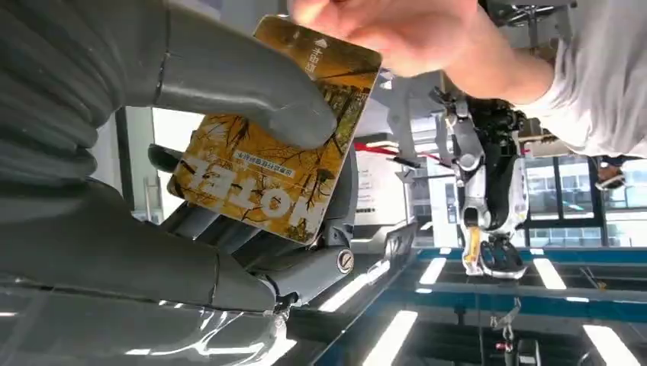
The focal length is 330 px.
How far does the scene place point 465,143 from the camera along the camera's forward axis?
1.64 meters

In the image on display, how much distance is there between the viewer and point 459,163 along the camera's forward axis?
1645 millimetres

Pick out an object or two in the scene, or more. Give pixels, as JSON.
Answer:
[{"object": "card", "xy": [275, 175]}]
